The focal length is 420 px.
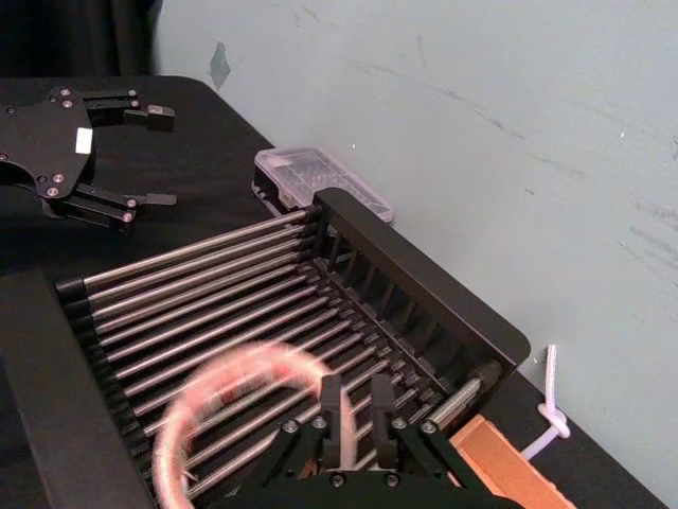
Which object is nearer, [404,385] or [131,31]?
[404,385]

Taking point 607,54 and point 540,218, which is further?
point 540,218

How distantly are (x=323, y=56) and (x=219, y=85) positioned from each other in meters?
0.305

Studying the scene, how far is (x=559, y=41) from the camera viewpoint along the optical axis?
0.288m

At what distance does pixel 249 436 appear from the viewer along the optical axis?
10.99 inches

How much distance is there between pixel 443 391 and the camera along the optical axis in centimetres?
32.2

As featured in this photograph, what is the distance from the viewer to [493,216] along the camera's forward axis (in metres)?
0.368

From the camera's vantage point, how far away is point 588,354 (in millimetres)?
332

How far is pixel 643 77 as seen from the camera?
0.845ft

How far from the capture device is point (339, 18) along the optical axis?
45.0cm

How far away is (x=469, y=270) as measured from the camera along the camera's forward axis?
40.3 centimetres

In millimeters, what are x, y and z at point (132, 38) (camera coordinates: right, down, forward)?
(-417, -444, 826)

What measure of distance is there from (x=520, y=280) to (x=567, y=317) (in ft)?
0.155

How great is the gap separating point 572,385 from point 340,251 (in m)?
0.229

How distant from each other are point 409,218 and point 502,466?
0.251 m

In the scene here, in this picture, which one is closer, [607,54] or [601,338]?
[607,54]

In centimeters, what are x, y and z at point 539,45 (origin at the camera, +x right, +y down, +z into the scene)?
(14.3, -15.6, 29.9)

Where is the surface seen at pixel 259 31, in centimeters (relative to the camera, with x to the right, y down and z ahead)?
(-11.5, -32.0, 57.8)

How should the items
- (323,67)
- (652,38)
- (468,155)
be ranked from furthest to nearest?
(323,67) > (468,155) > (652,38)

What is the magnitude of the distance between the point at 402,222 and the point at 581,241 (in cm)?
18.7

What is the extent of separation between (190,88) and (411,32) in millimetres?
479

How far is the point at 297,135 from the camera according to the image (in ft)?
1.885

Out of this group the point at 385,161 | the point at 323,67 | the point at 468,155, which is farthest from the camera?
the point at 323,67
